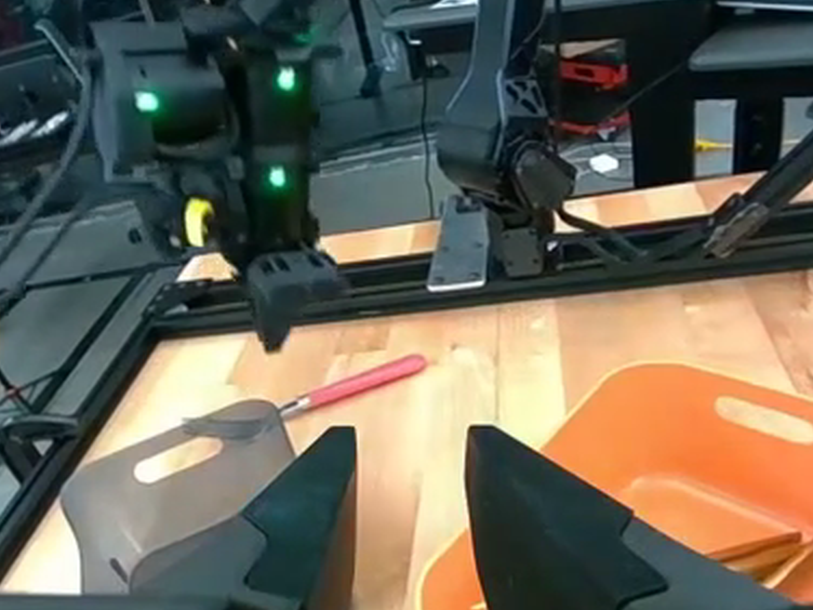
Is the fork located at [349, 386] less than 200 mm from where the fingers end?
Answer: No.
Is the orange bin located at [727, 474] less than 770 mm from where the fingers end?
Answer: Yes.
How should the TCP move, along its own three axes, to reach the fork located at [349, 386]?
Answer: 8 mm to the left; 172 mm down; 405 mm forward.
